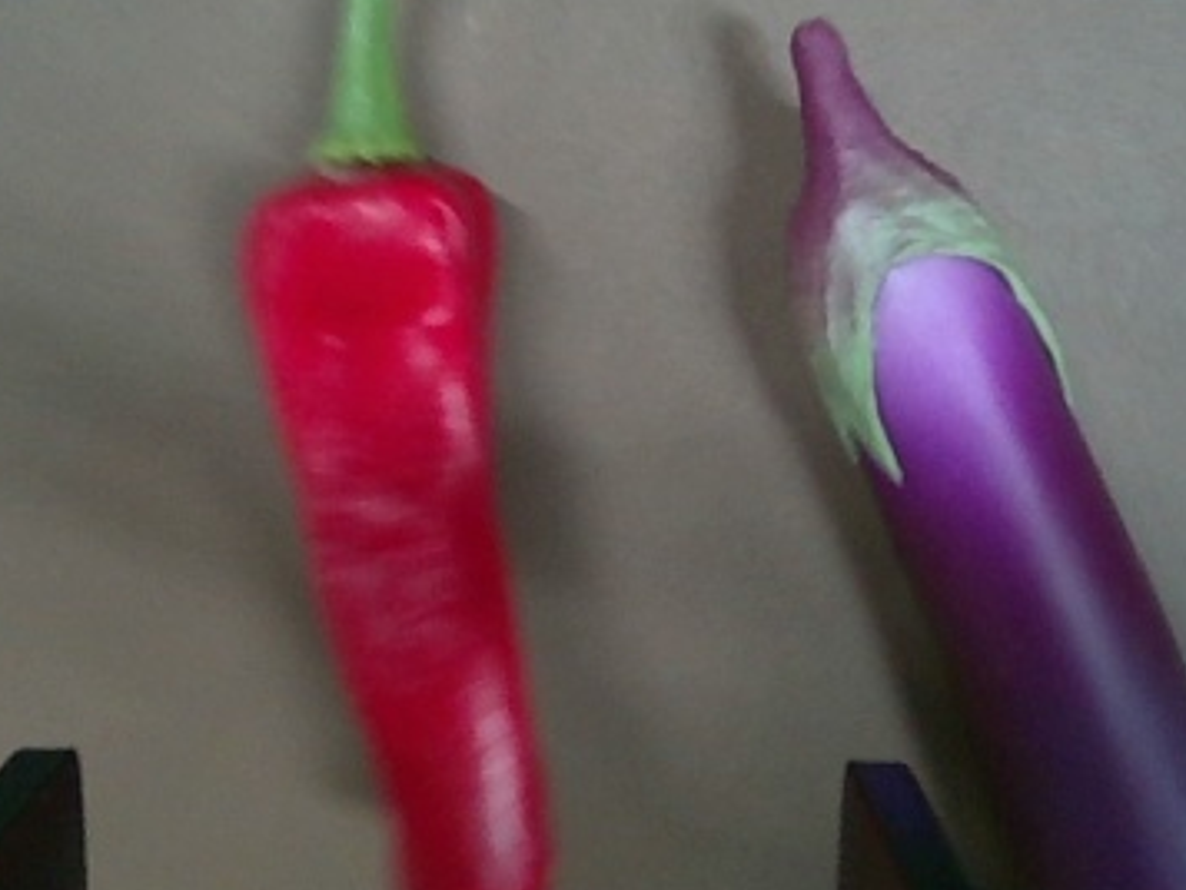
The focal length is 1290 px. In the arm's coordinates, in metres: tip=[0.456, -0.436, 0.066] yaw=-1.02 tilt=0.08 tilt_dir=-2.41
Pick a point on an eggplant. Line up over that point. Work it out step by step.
Eggplant: pixel (1031, 572)
Spot straight below the gripper: (476, 703)
Error right in the picture ≈ 0.084 m
Error up in the picture ≈ 0.021 m
Picture right, in the arm's axes = (cos(yaw), sin(yaw)) = (cos(-1.02), sin(-1.02)) = (0.523, -0.852)
Picture up, in the arm's axes = (-sin(yaw), cos(yaw)) = (0.852, 0.523)
Move = error right × picture right + error up × picture up = 0.084 × (0.523, -0.852) + 0.021 × (0.852, 0.523) = (0.062, -0.061) m
New position = tip + move = (0.456, -0.436) + (0.062, -0.061) = (0.518, -0.497) m
Length of the move = √(0.062² + (-0.061)²) = 0.087 m
Already lined up (within 0.02 m)? 0.087 ≥ 0.02, so no
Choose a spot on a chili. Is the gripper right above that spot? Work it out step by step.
Chili: pixel (406, 536)
Spot straight below the gripper: (476, 703)
Error right in the picture ≈ -0.010 m
Error up in the picture ≈ 0.027 m
Picture right, in the arm's axes = (cos(yaw), sin(yaw)) = (cos(-1.02), sin(-1.02)) = (0.523, -0.852)
Picture up, in the arm's axes = (-sin(yaw), cos(yaw)) = (0.852, 0.523)
Move = error right × picture right + error up × picture up = -0.010 × (0.523, -0.852) + 0.027 × (0.852, 0.523) = (0.018, 0.023) m
New position = tip + move = (0.456, -0.436) + (0.018, 0.023) = (0.474, -0.413) m
Length of the move = √(0.018² + 0.023²) = 0.029 m
Lined up (within 0.02 m)? 0.029 ≥ 0.02, so no
